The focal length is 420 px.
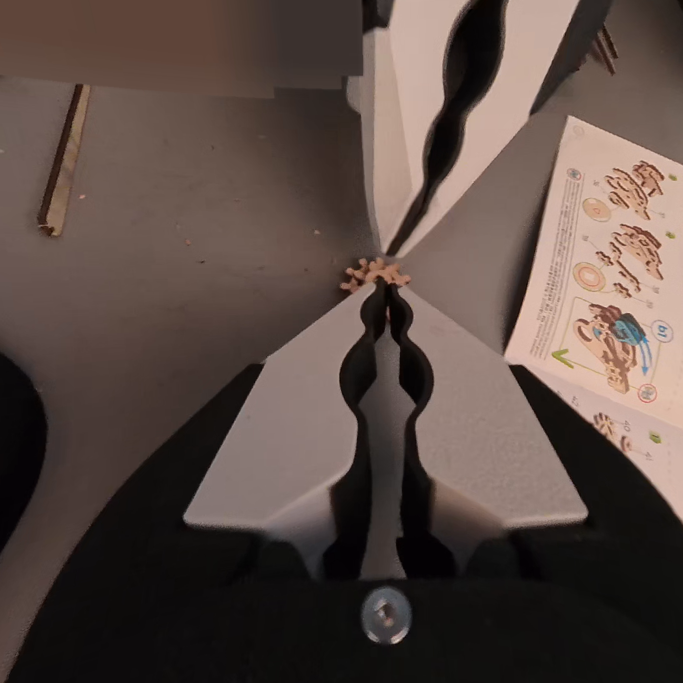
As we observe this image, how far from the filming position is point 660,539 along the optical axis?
2.27 inches

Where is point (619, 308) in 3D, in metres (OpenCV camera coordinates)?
(0.121, -0.015, 0.167)

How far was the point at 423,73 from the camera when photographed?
0.376 ft

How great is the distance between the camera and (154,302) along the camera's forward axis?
0.17 meters

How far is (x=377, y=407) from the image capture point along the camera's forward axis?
15.7cm

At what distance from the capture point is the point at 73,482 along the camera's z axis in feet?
0.47

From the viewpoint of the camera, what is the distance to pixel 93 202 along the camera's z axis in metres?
0.18

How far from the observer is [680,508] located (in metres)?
0.14

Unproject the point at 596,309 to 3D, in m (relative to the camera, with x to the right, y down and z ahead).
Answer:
(0.110, -0.014, 0.167)

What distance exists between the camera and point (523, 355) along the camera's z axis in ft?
0.54

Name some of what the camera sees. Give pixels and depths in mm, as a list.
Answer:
- grey tabletop (172,284): 168 mm

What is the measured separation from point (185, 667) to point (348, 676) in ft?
0.06

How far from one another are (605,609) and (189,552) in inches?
2.17

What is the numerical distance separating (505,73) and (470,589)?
139 millimetres

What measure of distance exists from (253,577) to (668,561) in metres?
0.06
